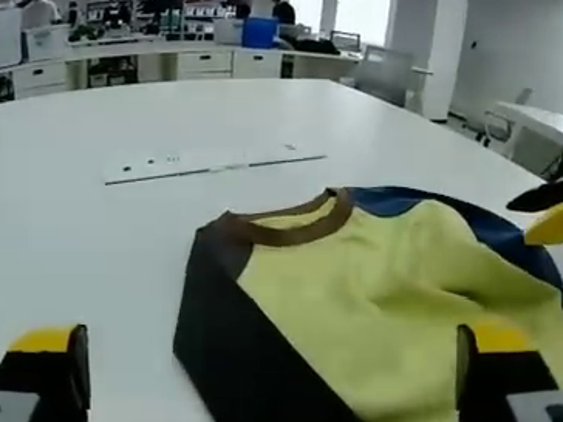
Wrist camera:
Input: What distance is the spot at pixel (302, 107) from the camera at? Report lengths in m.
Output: Depth: 0.673 m.
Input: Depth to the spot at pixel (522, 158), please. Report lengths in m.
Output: The camera is 1.804 m from the spot at pixel (522, 158).
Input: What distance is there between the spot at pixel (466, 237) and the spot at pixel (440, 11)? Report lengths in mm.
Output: Somewhere around 4246 mm.
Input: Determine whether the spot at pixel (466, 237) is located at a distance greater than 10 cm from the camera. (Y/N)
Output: Y
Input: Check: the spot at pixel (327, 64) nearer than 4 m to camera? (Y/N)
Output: Y
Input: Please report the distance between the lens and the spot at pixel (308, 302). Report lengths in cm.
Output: Approximately 21.9 cm.
